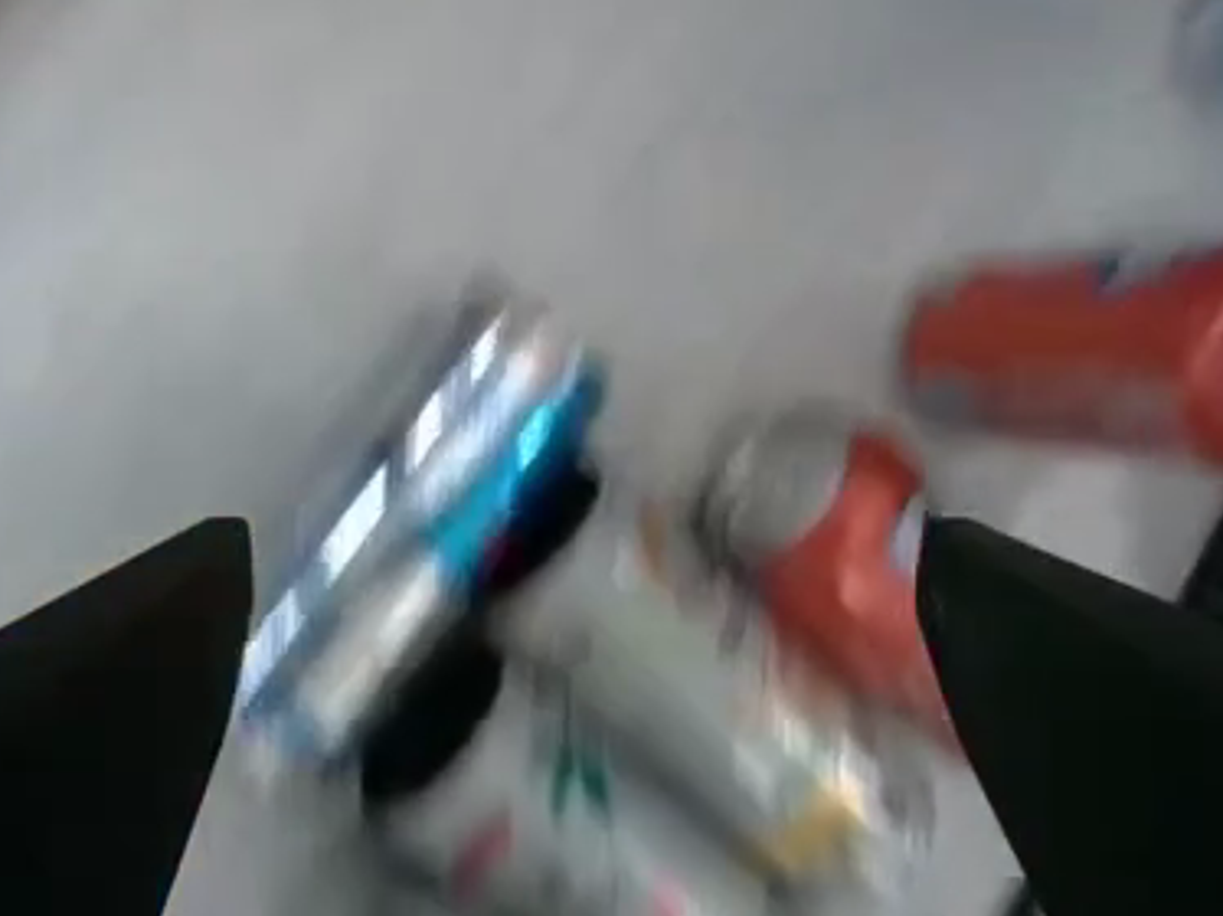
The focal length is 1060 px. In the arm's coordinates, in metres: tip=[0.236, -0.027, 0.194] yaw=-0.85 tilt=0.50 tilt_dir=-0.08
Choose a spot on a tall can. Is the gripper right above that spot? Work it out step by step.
Tall can: pixel (1208, 351)
Going straight down, the gripper lands at: (257, 440)
Offset right in the image ≈ 0.228 m
Offset up in the image ≈ 0.023 m
Image right, in the arm's axes = (cos(yaw), sin(yaw)) = (cos(-0.85), sin(-0.85)) = (0.660, -0.751)
Image up, in the arm's axes = (-sin(yaw), cos(yaw)) = (0.751, 0.660)
Move = offset right × image right + offset up × image up = 0.228 × (0.660, -0.751) + 0.023 × (0.751, 0.660) = (0.168, -0.156) m
Goal = tip + move = (0.236, -0.027) + (0.168, -0.156) = (0.404, -0.183) m
Length of the move = √(0.168² + (-0.156)²) = 0.229 m
Lined up (within 0.02 m)? 0.229 ≥ 0.02, so no
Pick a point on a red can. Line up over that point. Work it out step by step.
Red can: pixel (815, 508)
Going straight down, the gripper lands at: (257, 440)
Offset right in the image ≈ 0.157 m
Offset up in the image ≈ -0.022 m
Image right, in the arm's axes = (cos(yaw), sin(yaw)) = (cos(-0.85), sin(-0.85)) = (0.660, -0.751)
Image up, in the arm's axes = (-sin(yaw), cos(yaw)) = (0.751, 0.660)
Move = offset right × image right + offset up × image up = 0.157 × (0.660, -0.751) + (-0.022) × (0.751, 0.660) = (0.087, -0.132) m
Goal = tip + move = (0.236, -0.027) + (0.087, -0.132) = (0.323, -0.159) m
Length of the move = √(0.087² + (-0.132)²) = 0.158 m
Lined up already (within 0.02 m)? 0.158 ≥ 0.02, so no
